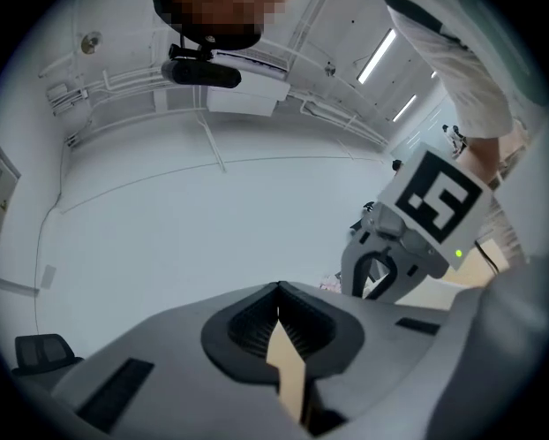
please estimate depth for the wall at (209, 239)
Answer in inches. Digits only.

31.8

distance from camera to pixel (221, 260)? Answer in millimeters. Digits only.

777

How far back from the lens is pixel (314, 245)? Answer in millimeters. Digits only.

1076

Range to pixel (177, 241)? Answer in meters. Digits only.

0.724

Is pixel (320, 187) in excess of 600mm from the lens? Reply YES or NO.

YES

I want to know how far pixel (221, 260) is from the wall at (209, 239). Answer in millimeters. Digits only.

153

